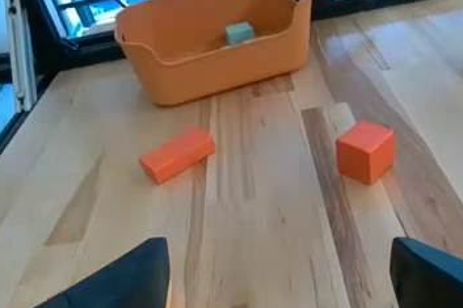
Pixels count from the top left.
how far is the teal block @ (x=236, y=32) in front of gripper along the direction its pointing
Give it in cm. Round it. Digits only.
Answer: 44
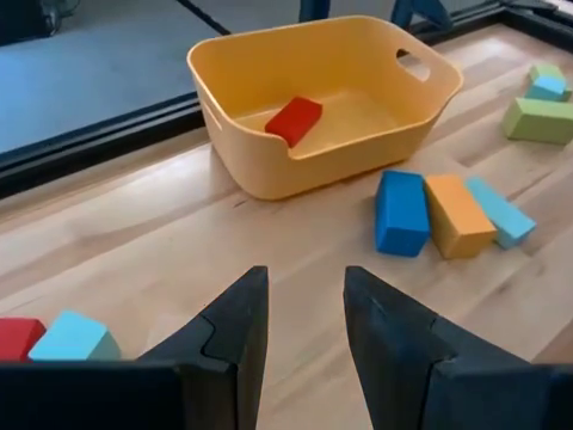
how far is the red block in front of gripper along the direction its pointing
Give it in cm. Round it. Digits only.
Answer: 28
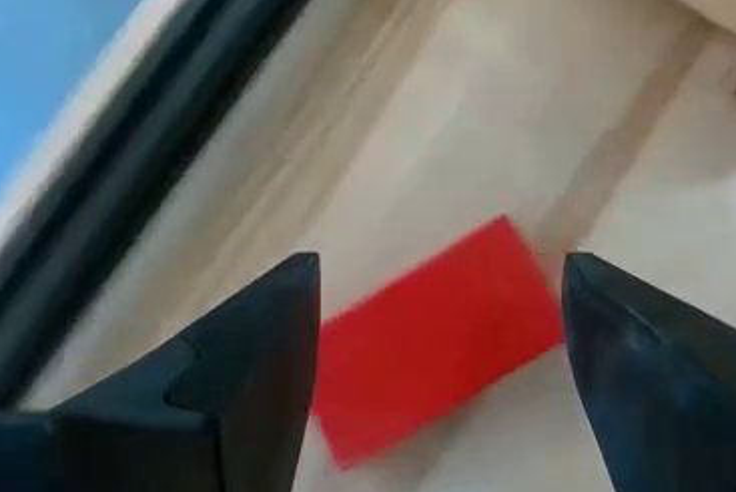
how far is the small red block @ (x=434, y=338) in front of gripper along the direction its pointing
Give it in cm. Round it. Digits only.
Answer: 3
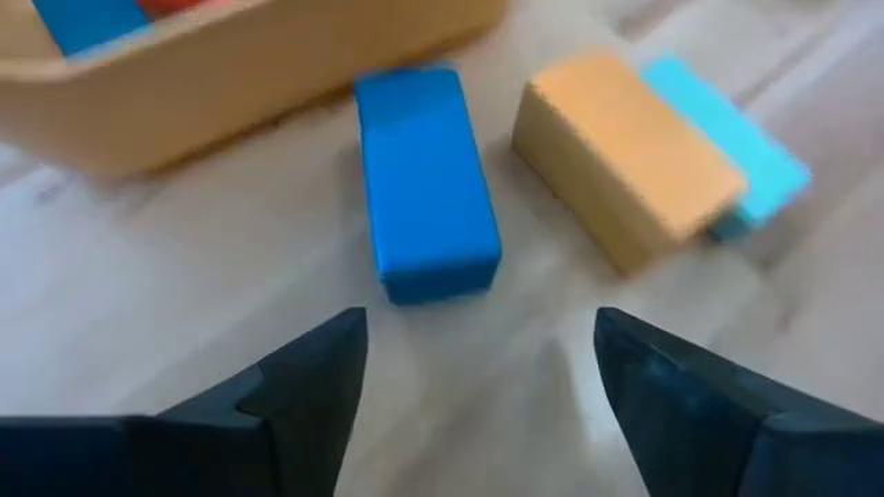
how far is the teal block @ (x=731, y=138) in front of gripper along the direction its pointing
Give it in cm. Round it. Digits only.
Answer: 4
